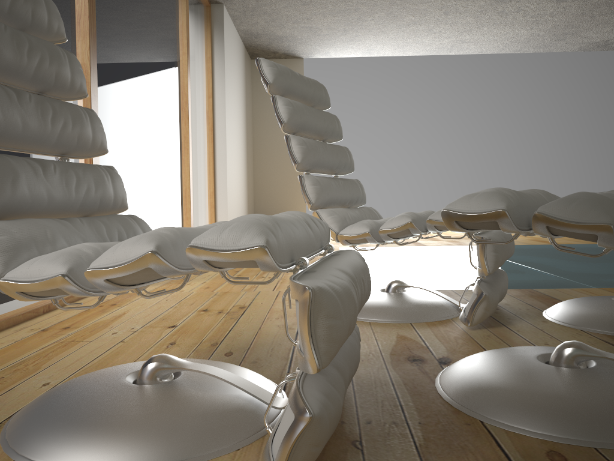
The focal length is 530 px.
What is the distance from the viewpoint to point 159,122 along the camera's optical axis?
368 cm

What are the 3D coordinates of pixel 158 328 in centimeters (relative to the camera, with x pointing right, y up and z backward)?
(-50, -38, -179)

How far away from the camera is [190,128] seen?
4.46 m

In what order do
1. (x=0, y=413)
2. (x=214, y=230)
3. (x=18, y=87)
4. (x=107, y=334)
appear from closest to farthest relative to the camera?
(x=214, y=230), (x=0, y=413), (x=18, y=87), (x=107, y=334)

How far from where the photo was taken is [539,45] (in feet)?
23.2

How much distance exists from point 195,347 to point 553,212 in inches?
41.8

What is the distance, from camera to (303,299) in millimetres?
737

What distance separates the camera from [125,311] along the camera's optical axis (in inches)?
82.1

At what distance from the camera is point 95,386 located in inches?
41.3

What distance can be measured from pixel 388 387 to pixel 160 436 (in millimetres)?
525

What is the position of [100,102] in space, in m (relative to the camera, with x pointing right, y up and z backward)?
(-1.05, 0.57, -2.69)

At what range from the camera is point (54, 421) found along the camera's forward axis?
0.93 m

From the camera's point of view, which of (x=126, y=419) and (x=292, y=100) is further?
(x=292, y=100)

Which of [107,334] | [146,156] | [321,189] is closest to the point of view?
[107,334]

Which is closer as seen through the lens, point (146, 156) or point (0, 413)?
point (0, 413)

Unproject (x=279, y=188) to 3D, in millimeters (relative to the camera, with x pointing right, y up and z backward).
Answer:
(-386, 364, -7524)

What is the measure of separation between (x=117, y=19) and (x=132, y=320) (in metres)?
1.83

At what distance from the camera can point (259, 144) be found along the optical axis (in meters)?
7.52

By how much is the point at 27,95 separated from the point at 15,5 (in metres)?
0.27

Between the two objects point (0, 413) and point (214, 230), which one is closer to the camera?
point (214, 230)

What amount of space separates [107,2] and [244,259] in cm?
256

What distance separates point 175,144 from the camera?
4.09 metres

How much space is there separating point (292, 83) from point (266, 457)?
1.59m
